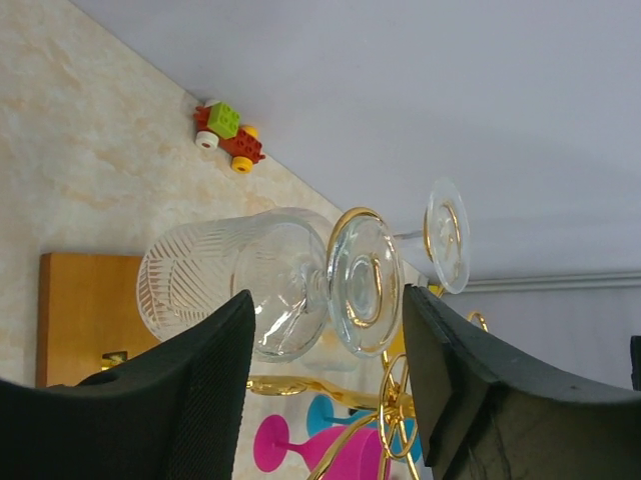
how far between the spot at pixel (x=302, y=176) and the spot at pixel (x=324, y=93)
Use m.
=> 0.217 m
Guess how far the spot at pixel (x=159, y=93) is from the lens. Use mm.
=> 513 mm
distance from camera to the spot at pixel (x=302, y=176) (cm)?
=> 73.0 cm
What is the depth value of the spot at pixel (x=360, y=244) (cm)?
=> 17.4 cm
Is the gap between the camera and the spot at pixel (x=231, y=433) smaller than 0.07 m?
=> no
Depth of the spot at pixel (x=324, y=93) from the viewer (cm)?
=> 52.8 cm
